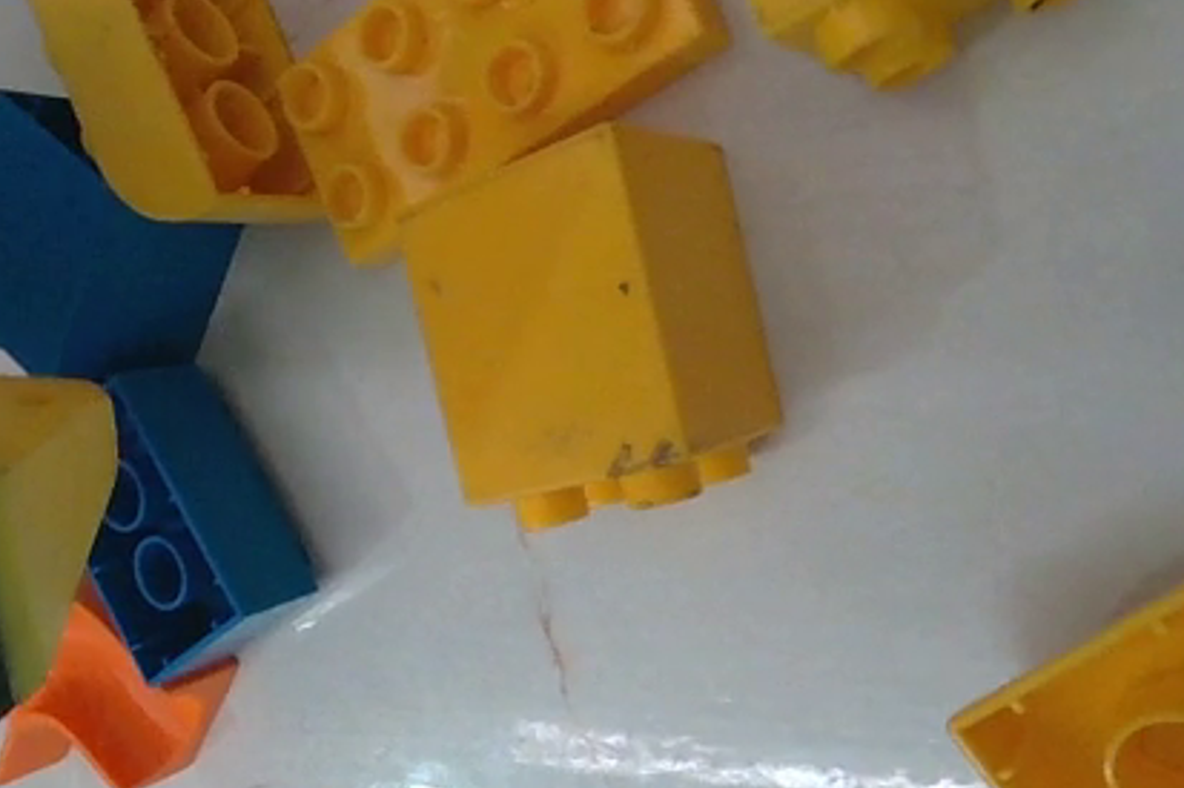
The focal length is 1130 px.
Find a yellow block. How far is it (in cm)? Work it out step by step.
Position in the image: (583, 282)
Endpoints: (550, 150), (635, 504)
Size in the image = √((635 - 550)² + (504 - 150)²) = 364 px
Actual size ≈ 4.1 cm
Distance = focal length × actual size / size in the image = 1130 × 4.1 / 364 = 12.7 cm
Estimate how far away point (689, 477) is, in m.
0.13
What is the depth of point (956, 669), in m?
0.14
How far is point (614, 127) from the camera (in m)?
0.12
